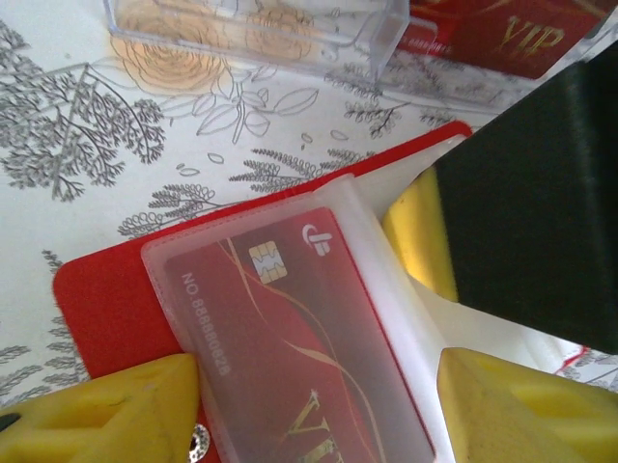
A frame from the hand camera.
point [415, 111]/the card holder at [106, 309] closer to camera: card holder at [106, 309]
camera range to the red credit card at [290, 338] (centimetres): 10.3
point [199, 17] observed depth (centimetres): 14.1
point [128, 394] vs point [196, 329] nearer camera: point [128, 394]
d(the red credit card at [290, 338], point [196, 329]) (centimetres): 2.5
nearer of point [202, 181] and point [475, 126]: point [202, 181]
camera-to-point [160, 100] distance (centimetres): 12.9
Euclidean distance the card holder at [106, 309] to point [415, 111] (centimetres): 13.6
